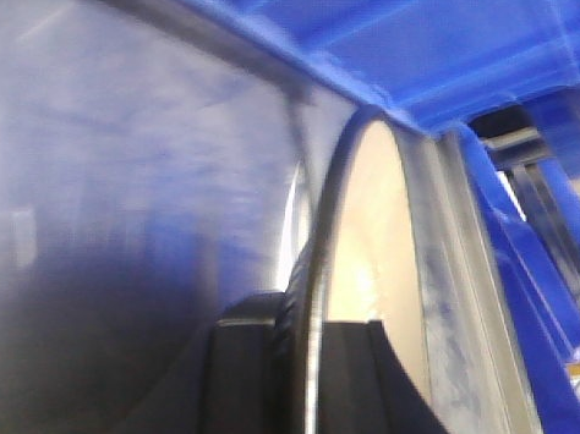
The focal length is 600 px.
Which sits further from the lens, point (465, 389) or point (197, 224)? point (465, 389)
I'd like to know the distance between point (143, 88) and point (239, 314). 14.4 cm
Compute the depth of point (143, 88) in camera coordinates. 22.8 cm
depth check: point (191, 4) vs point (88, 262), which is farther point (191, 4)
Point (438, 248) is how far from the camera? 51.5 cm
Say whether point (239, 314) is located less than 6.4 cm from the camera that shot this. no
